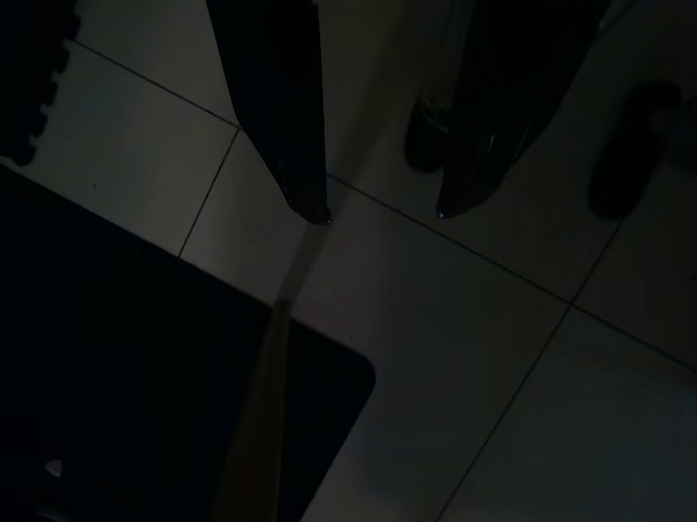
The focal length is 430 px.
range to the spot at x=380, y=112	66.0 cm
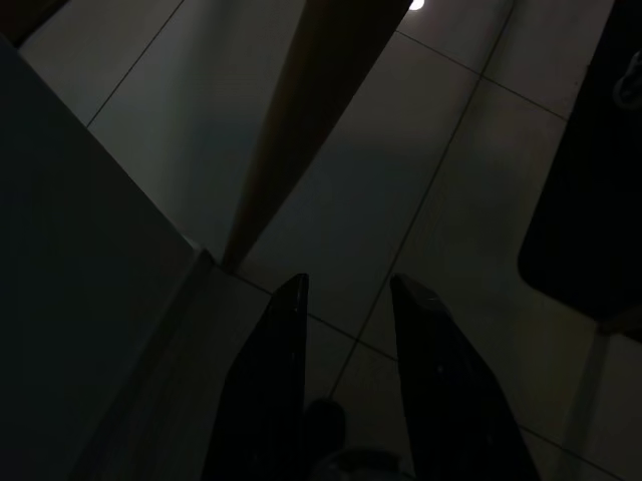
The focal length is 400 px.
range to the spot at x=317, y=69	22.1 cm
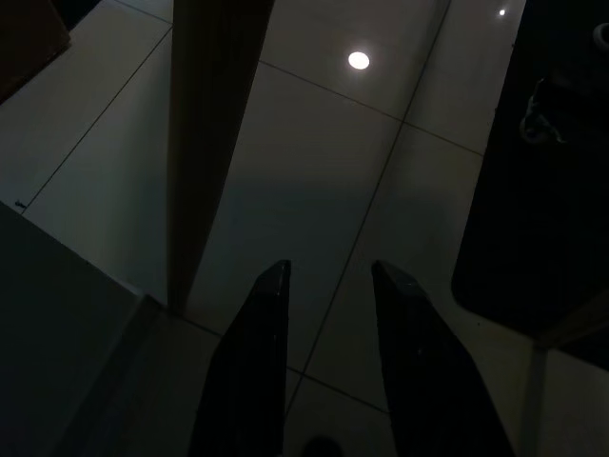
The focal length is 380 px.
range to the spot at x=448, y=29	97.9 cm
